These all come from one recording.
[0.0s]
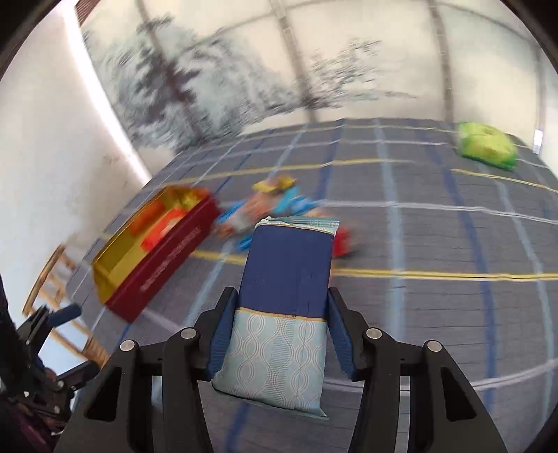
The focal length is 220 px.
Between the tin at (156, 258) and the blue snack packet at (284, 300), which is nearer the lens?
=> The blue snack packet is nearer.
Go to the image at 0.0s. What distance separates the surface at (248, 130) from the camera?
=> Its depth is about 77.4 centimeters.
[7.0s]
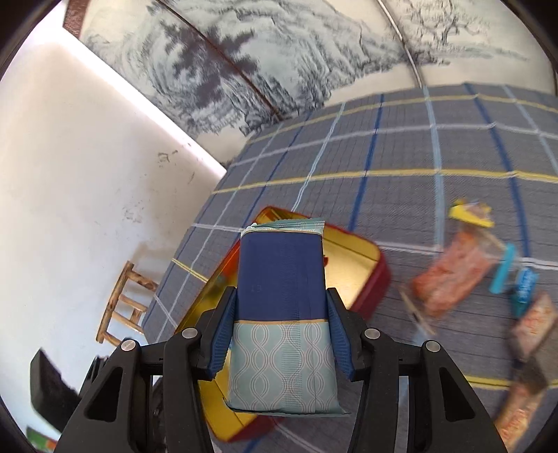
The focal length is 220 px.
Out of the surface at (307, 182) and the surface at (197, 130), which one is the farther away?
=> The surface at (197, 130) sits farther back.
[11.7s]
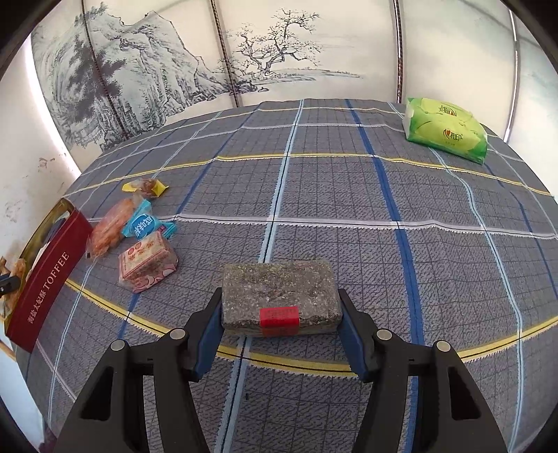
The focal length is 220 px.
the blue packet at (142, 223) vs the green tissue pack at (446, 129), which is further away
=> The green tissue pack is more distant.
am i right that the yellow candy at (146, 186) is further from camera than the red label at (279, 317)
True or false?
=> True.
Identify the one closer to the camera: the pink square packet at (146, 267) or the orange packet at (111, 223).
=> The pink square packet is in front.
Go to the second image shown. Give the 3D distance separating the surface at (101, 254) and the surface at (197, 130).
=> The distance is about 73.7 centimeters.
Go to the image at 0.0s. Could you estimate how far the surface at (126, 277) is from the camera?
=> About 21.6 centimeters.
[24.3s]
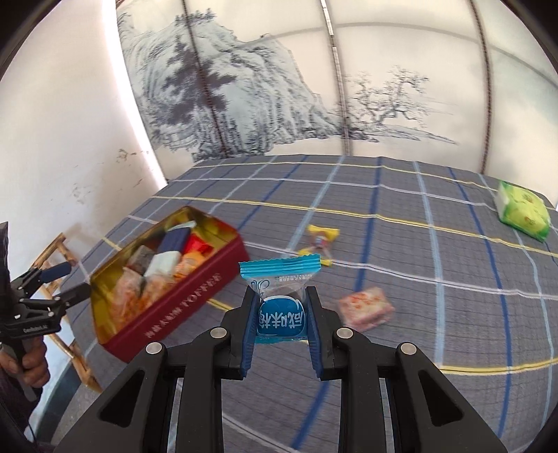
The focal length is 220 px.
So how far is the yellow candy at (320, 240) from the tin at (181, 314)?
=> approx 19.3 centimeters
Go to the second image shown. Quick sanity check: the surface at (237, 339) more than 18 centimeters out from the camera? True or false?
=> False.
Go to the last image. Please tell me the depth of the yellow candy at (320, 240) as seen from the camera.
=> Close to 26.8 centimeters.
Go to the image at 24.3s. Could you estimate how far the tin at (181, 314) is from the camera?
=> Approximately 22.3 centimeters.
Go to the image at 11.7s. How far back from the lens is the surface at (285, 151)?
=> It's 25.4 centimeters away.
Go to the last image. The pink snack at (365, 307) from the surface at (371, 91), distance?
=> Somewhere around 62.6 centimeters.
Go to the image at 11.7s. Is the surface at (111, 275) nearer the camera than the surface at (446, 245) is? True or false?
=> False.
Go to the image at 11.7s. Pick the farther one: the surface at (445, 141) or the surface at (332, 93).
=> Probably the surface at (332, 93).
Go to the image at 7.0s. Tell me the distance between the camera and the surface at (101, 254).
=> 72.8 centimeters or so.
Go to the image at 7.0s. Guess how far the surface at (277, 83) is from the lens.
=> 55.9 centimeters, roughly.
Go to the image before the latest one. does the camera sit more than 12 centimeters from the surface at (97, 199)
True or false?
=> True.
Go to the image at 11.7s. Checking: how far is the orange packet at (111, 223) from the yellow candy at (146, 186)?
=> Roughly 6.1 centimeters in a straight line.
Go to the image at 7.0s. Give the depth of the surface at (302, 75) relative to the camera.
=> 50.8 centimeters or so.
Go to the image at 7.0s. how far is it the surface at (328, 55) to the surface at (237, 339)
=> My estimate is 65.4 centimeters.
